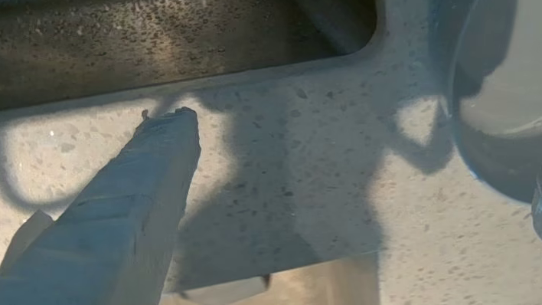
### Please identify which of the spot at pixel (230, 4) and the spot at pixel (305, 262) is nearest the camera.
spot at pixel (305, 262)

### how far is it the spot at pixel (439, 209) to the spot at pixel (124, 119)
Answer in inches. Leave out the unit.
6.2

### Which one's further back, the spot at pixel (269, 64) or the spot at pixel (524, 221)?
spot at pixel (524, 221)

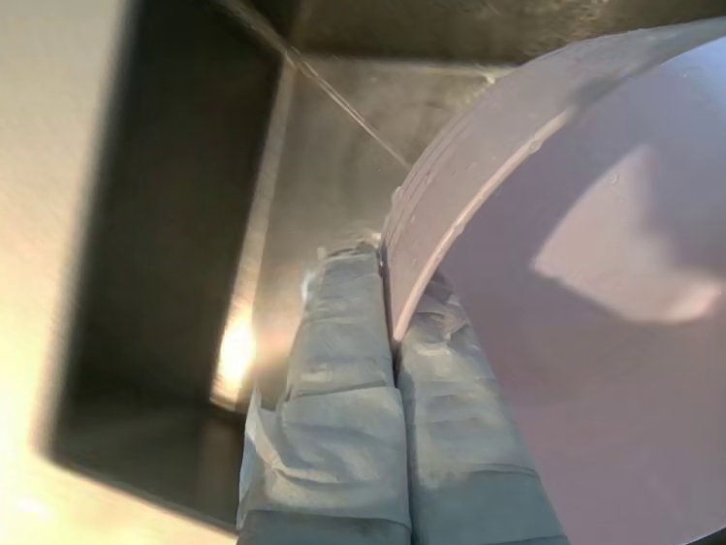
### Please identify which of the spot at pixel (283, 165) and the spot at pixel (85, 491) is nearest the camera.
spot at pixel (85, 491)

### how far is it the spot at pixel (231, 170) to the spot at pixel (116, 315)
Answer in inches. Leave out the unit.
7.3

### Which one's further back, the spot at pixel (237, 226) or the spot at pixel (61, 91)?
spot at pixel (237, 226)

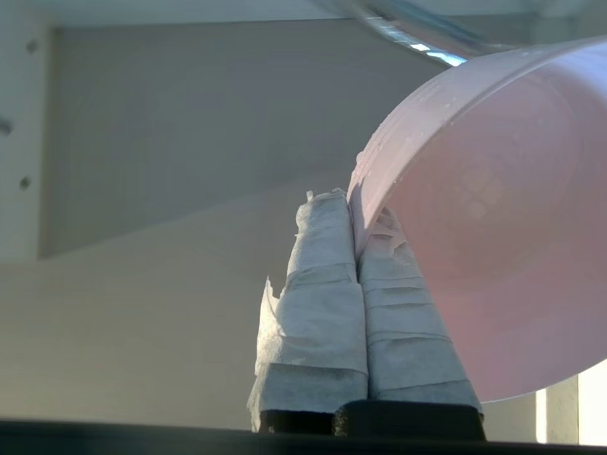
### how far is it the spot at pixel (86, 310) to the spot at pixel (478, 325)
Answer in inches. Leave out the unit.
19.1

